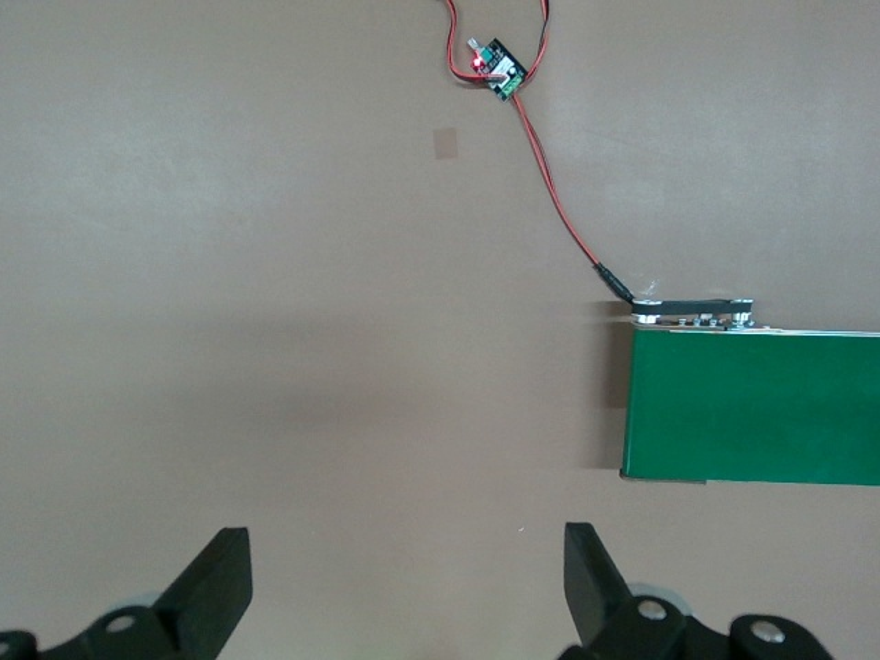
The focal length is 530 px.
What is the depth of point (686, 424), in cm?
51.2
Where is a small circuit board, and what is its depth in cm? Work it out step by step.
Location: (492, 61)
Edges: (471, 38), (516, 88)
Apparent span = √((516 − 471)² + (88 − 38)²) = 67 px
Physical span ≈ 6.6 cm
Distance from the camera = focal length × physical span / apparent span = 530 × 6.6 / 67 = 52.2 cm
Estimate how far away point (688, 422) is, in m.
0.511
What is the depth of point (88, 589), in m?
0.677
